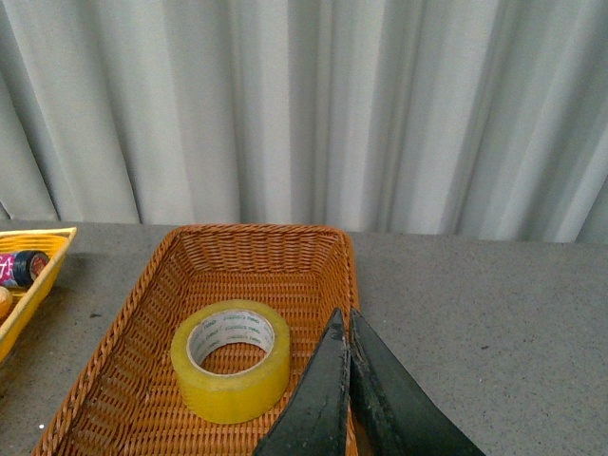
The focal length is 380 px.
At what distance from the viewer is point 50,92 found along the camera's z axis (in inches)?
20.06

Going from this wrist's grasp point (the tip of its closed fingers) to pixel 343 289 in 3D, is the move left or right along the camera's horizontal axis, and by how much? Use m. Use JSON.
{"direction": "right", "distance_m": 0.036}

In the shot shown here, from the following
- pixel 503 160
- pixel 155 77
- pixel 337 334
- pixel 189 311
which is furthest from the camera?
pixel 503 160

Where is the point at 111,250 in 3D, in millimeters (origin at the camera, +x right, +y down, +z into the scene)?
(-302, 28, 589)

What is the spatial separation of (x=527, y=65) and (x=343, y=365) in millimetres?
587

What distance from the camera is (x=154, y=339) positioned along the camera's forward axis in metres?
0.407

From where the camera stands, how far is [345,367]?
7.6 cm

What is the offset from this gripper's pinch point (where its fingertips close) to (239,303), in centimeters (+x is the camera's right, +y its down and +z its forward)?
(-7.5, 5.1, 29.4)

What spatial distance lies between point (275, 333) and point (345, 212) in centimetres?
32.7

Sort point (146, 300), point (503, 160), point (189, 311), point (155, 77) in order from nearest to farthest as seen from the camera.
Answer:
point (146, 300)
point (189, 311)
point (155, 77)
point (503, 160)

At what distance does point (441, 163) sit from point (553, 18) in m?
0.221

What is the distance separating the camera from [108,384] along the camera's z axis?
1.086ft

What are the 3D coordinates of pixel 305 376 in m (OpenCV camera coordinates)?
(0.000, 0.028, 0.074)

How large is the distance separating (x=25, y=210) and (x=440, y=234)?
0.713m

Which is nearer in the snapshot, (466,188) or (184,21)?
(184,21)

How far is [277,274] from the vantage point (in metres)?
0.523

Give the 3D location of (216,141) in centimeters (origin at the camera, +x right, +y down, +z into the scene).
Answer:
(-13.1, -13.6, 56.1)

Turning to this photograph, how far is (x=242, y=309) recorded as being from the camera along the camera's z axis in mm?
388

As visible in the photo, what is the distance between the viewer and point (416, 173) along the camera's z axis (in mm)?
607

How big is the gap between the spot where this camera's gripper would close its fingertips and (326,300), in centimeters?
36.4

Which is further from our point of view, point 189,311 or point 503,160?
point 503,160

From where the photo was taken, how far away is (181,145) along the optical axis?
1.839 feet

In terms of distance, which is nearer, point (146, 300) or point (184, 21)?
point (146, 300)

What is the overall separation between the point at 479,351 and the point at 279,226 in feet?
0.944

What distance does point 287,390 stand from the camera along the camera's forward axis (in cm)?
37.1

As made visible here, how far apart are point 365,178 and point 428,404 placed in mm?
545

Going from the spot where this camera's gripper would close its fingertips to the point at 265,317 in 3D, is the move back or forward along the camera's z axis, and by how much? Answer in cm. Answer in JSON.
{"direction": "forward", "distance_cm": 27.8}
